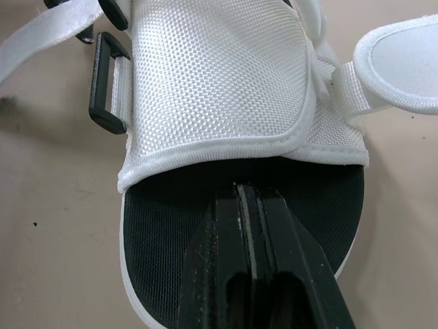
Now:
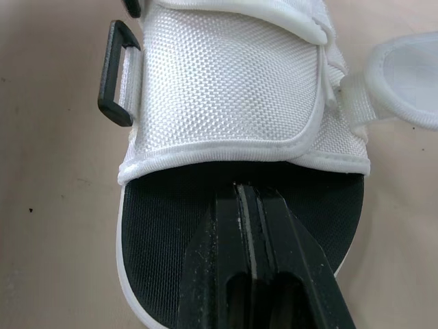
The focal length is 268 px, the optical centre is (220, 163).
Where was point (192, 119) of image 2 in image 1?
[184, 121]
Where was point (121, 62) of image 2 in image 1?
[111, 71]
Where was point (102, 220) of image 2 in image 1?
[104, 229]
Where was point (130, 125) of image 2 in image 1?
[123, 132]
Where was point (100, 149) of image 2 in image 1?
[100, 160]
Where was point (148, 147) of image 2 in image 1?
[142, 152]
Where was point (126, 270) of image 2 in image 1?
[130, 275]
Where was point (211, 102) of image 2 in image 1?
[201, 103]
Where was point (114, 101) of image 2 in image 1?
[106, 109]
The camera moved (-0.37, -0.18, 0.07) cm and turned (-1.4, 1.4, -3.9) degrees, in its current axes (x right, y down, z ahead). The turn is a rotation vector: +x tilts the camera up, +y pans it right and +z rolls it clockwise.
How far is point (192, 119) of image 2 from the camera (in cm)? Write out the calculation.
Match in image 1: (184, 121)
Lens distortion: small
Without the rotation = (184, 121) rotated by (1.4, -1.4, 3.9) degrees = (180, 112)
Shift in x = 180 - 192 = -12 px
Pixels from centre = 180 - 220 = -40 px
Depth = (focal length × move right - pixels from centre × move ahead) / shift = (268 × (-0.37) - (-40) × 0.07) / (-12) = (-99.16 - (-2.8)) / (-12) = -96.36 / (-12) = 8.0 cm
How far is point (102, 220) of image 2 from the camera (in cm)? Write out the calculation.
Match in image 1: (104, 229)
Lens distortion: small
Without the rotation = (104, 229) rotated by (1.4, -1.4, 3.9) degrees = (93, 215)
Shift in x = 93 - 102 = -9 px, too small to triangulate
Estimated depth ≈ 10.3 cm
